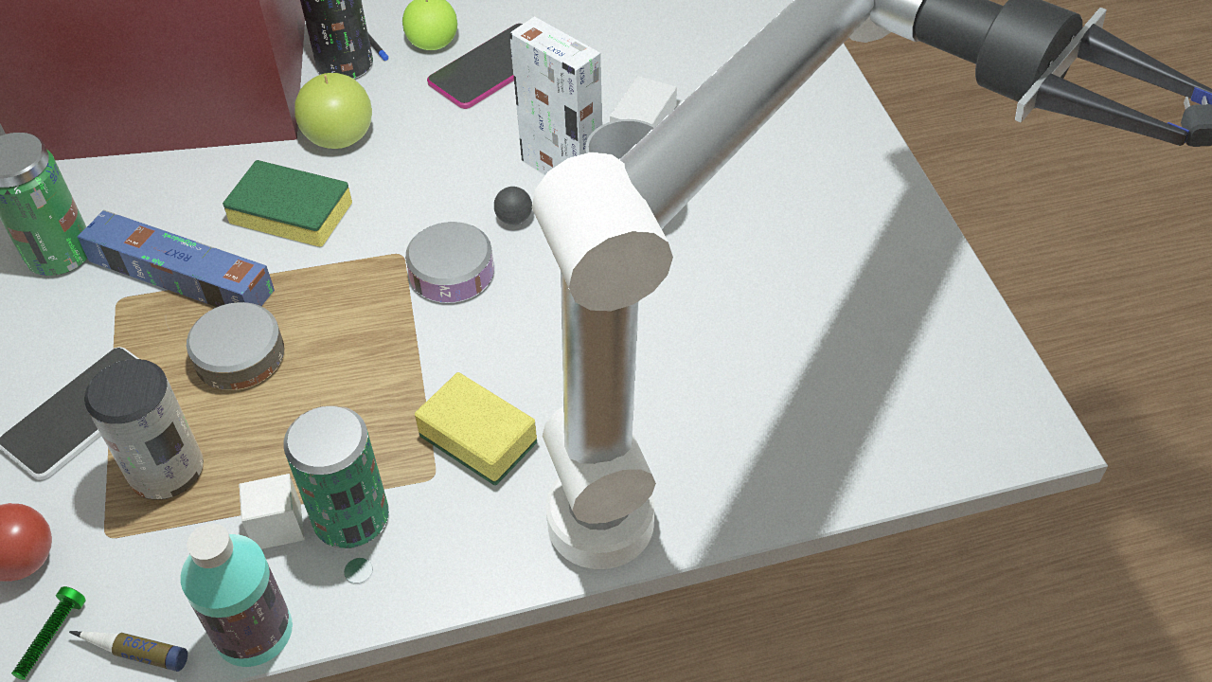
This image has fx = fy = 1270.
### How much distance separates the camera from the coin at (358, 570)?
105.8cm

### Work out whether the can at (144, 428) or the spot at pixel (1071, 179) is the more distant one.
the spot at pixel (1071, 179)

### Depth reading at the spot at pixel (112, 59)?
129.6cm

### Report the depth value at the bolt at (49, 629).
101.5cm

### ok so the bottle at (235, 596) and the spot at pixel (1000, 1), which one is further away from the camera in this shot
the spot at pixel (1000, 1)

### Give me the depth of the spot at pixel (472, 387).
113.5cm

### Please determine how far apart the coin at (358, 570) and the bottle at (235, 596) are.
14.2cm

### How far does the bolt at (49, 629) sit from the spot at pixel (1071, 179)?
202.6cm

